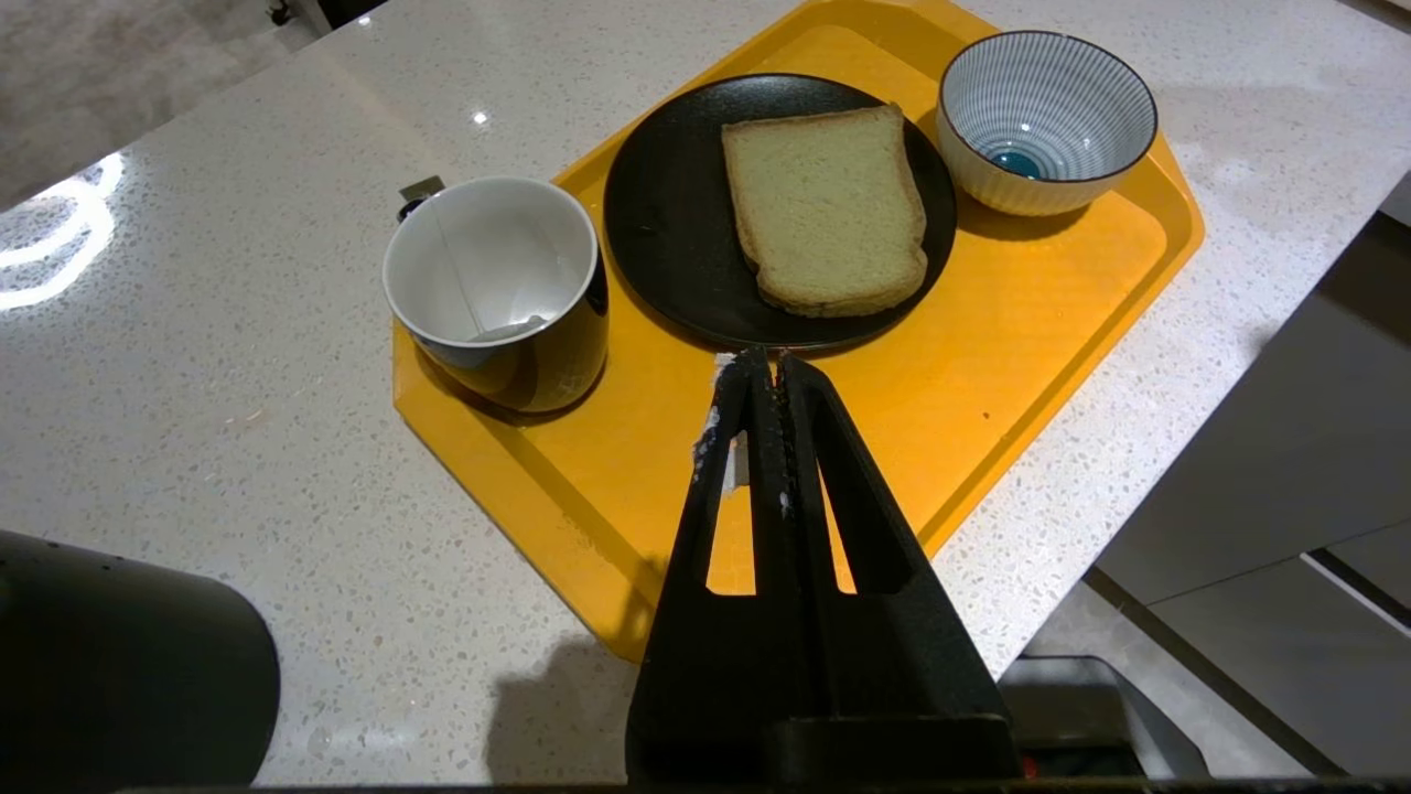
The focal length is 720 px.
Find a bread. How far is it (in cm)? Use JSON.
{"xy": [825, 211], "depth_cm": 40.4}
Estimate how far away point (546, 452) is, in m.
0.365
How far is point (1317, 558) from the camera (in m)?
0.739
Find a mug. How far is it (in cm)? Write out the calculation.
Position in the image: (495, 288)
Opposite edges: (477, 179), (516, 412)
Apparent size = sqrt((516 - 477)^2 + (412 - 179)^2) = 236 px
True size: about 10.9 cm
Distance = focal length * true size / apparent size = 720 * 10.9 / 236 = 33.3 cm
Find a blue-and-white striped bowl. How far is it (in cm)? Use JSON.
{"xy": [1045, 116], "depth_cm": 43.0}
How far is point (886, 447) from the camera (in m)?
0.364
